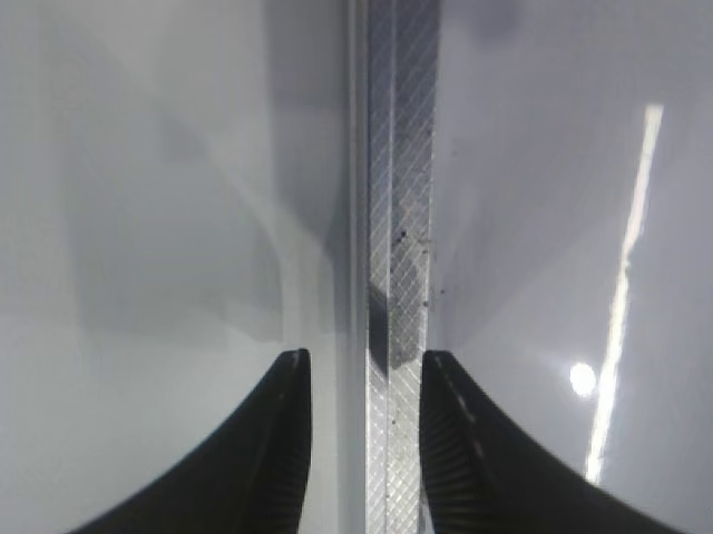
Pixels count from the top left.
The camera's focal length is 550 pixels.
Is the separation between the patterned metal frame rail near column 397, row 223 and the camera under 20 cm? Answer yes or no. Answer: Yes.
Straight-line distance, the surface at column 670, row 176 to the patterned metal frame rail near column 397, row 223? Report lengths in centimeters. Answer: Approximately 7.5 cm.
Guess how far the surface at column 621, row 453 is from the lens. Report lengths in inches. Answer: Approximately 6.8 in.
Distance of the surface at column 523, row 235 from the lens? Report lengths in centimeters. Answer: Approximately 13.8 cm.
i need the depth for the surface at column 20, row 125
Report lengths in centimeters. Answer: Approximately 10.5 cm.
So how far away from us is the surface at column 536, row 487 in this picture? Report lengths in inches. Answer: Approximately 2.7 in.
